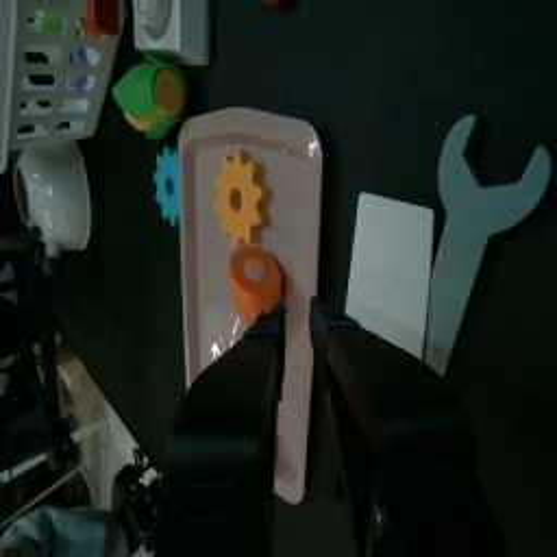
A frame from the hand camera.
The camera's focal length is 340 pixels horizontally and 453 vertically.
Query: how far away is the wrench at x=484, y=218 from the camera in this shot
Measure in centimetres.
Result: Approximately 14.9 cm
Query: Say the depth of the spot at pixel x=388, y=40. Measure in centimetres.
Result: Approximately 17.0 cm
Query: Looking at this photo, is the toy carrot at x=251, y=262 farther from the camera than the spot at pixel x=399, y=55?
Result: Yes
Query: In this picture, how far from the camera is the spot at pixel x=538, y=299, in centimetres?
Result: Approximately 14.1 cm
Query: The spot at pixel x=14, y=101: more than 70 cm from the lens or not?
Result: No
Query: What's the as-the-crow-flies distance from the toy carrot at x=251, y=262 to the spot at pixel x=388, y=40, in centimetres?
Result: Approximately 12.0 cm
